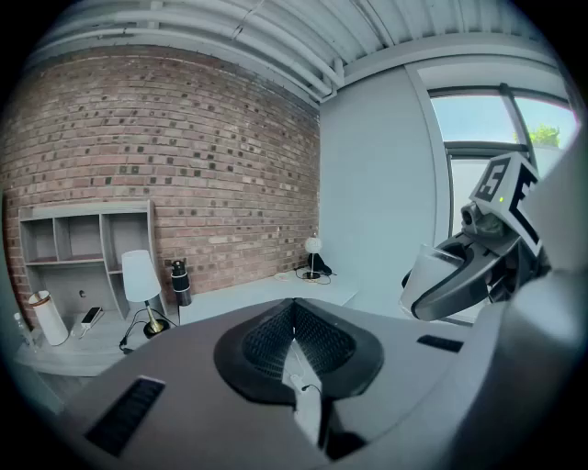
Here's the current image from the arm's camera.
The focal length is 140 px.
farther from viewpoint point (240,164) vs point (370,193): Point (370,193).
less depth (point (348,280) vs point (193,142)): Point (193,142).
point (277,179) depth: 42.1 in.
